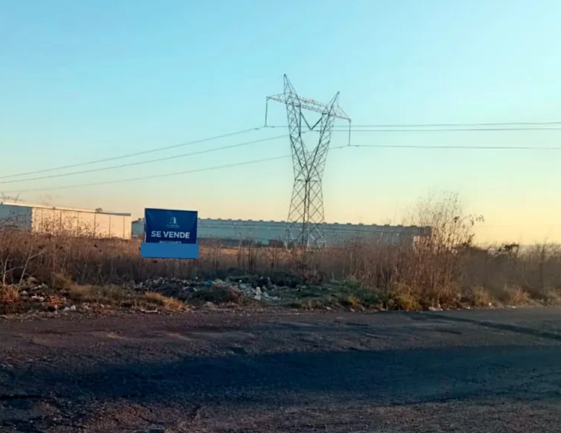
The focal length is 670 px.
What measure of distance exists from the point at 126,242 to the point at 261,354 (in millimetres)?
18382

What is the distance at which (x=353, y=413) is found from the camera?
331 inches

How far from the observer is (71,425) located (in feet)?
24.2

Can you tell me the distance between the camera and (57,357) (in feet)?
34.2

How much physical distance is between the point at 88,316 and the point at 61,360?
18.9 feet

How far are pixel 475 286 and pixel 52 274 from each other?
57.5 feet

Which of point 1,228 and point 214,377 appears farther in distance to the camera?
point 1,228

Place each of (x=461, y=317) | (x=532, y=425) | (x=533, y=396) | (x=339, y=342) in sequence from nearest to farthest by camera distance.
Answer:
(x=532, y=425) → (x=533, y=396) → (x=339, y=342) → (x=461, y=317)

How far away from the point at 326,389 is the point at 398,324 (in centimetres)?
785

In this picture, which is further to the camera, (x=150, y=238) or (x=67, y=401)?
(x=150, y=238)

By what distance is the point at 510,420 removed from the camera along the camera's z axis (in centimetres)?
832

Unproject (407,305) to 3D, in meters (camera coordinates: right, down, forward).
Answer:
(4.24, 2.98, 22.56)

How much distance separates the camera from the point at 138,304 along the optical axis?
731 inches

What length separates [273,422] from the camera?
7822 millimetres

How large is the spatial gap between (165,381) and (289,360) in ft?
8.99

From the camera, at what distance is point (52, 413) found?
7.78 meters

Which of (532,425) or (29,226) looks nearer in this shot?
(532,425)

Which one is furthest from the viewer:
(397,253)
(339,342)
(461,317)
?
(397,253)

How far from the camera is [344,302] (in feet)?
72.3

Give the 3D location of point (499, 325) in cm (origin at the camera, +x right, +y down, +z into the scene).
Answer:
(593, 296, 1832)

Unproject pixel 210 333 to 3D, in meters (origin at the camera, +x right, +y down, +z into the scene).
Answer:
(-1.45, 2.41, 13.86)

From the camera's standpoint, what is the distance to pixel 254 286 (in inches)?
1015

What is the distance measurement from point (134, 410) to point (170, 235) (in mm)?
15440
